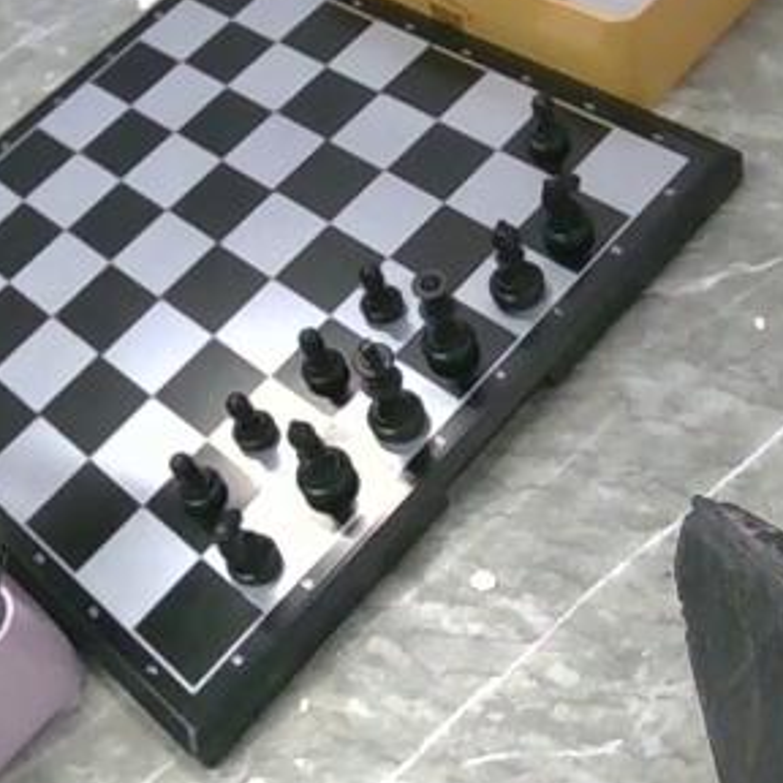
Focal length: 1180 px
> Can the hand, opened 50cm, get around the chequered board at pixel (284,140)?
yes
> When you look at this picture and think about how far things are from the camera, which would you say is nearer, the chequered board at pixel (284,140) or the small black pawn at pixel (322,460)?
the small black pawn
